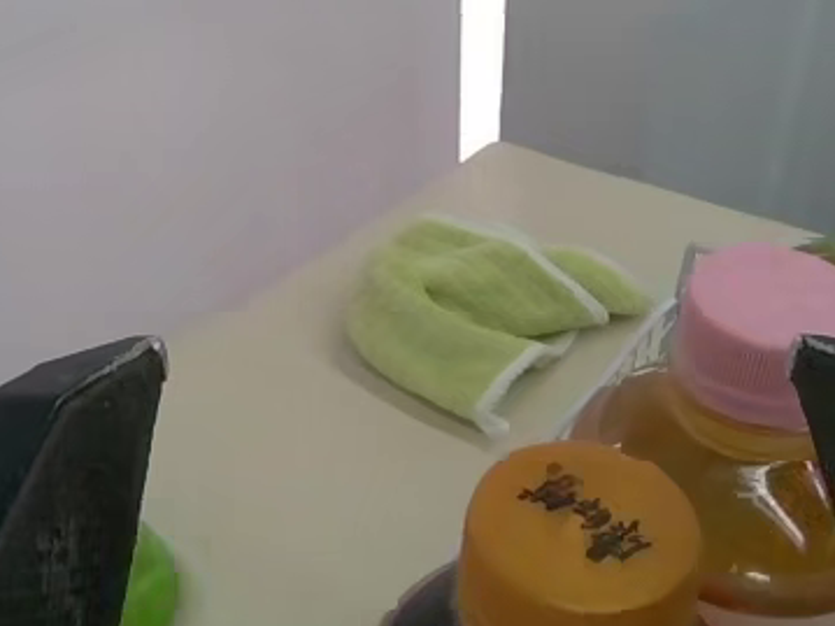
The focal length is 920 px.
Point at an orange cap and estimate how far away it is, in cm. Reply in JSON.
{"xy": [575, 589], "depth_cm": 10.4}
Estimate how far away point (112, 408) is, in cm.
8.3
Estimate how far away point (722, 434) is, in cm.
15.6
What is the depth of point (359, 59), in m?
0.86
